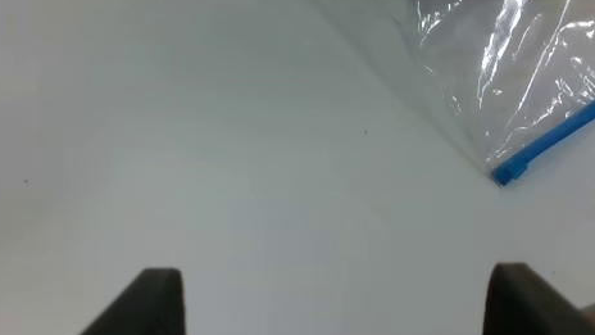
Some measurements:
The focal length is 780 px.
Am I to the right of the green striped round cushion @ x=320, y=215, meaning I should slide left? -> no green striped round cushion in view
Find the bag and give the pixel. -> x=516, y=37
